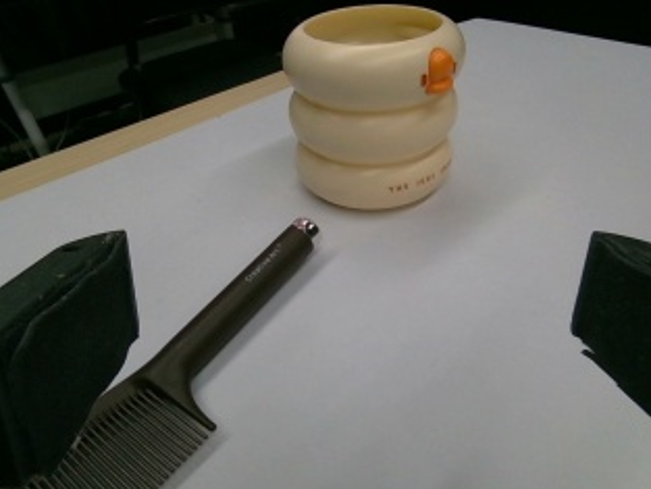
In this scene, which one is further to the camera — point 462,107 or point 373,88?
point 462,107

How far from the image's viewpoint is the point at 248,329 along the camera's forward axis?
219mm

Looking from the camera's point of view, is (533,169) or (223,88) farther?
(223,88)

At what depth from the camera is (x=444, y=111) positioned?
0.252 meters

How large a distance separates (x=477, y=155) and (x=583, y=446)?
215 mm

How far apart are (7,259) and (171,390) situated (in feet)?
0.547

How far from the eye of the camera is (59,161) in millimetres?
410

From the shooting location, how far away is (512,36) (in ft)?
1.742

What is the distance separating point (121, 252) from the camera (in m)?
0.086

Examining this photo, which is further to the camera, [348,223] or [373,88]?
[348,223]

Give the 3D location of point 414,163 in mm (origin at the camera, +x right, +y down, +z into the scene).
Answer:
(52, -47, 264)

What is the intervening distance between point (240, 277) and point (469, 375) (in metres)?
0.114

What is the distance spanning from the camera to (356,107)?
0.236m

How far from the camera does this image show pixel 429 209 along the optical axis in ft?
0.931

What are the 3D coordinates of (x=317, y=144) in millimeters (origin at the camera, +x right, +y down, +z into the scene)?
(-5, -58, 263)

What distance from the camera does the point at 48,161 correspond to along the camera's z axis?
0.412 metres

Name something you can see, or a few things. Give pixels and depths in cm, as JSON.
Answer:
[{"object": "teeth", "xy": [121, 450], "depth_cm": 17.0}]

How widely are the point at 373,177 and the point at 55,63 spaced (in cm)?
153.6
